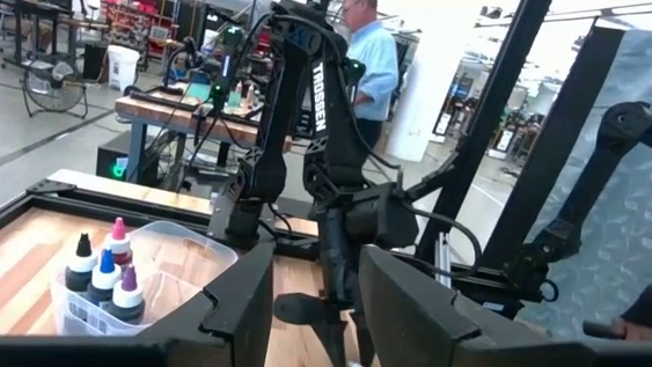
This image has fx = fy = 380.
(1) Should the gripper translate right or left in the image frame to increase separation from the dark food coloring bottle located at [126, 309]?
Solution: Right.
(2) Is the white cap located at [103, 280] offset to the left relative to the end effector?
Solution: Yes.
